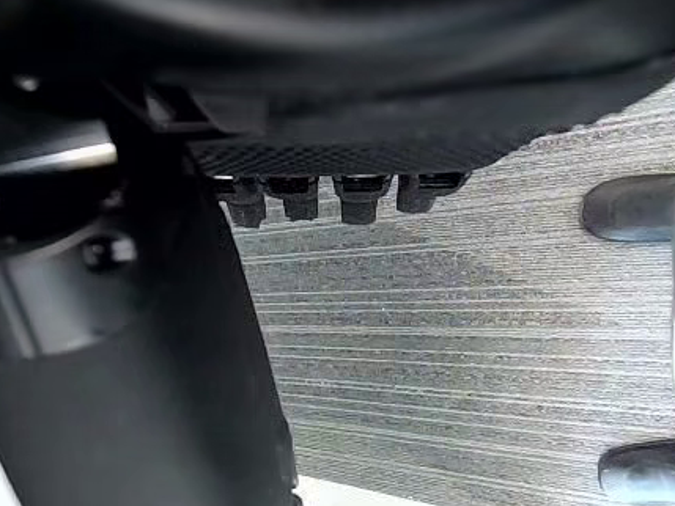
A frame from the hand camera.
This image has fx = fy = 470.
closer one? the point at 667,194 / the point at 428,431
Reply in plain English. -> The nearer to the camera, of the point at 667,194 and the point at 428,431, is the point at 667,194.
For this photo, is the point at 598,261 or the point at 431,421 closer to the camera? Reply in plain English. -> Of the two, the point at 598,261 and the point at 431,421, the one nearest the camera is the point at 598,261.
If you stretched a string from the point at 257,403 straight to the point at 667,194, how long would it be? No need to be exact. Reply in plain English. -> distance from the point at 257,403 to the point at 667,194 is roughly 0.55 m
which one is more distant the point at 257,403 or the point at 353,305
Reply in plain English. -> Comparing how far the point at 257,403 and the point at 353,305 are from the camera, the farther is the point at 353,305.
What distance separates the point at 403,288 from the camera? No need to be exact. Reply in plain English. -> The depth at the point at 403,288 is 0.66 m.
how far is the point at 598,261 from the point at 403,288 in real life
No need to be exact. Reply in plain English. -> distance from the point at 403,288 to the point at 598,261 is roughly 0.24 m
